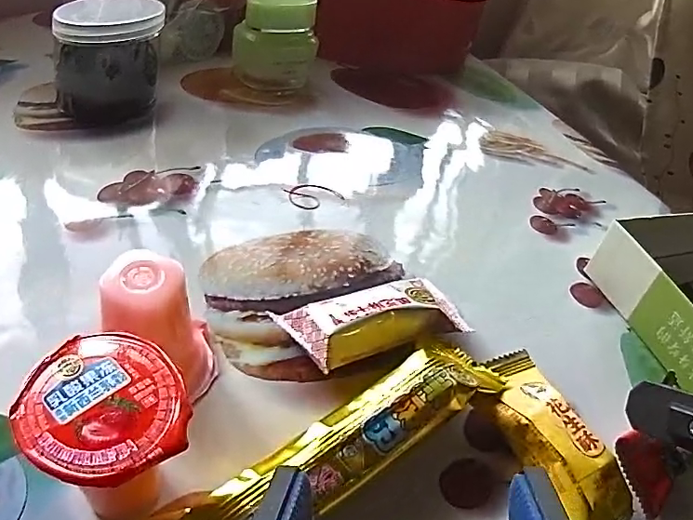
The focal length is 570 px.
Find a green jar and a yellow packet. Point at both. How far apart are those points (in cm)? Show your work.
Green jar: pixel (272, 42), depth ~ 33.5 cm
Yellow packet: pixel (344, 449), depth ~ 16.1 cm
Difference in the image plane ~ 23.7 cm
Depth difference = 33.5 - 16.1 = 17.4 cm
Straight-line distance = sqrt(difference in the image plane**2 + depth difference**2) = sqrt(23.7**2 + 17.4**2) = 29.4 cm
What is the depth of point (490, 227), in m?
0.306
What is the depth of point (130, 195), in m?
0.245
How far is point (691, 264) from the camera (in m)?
0.340
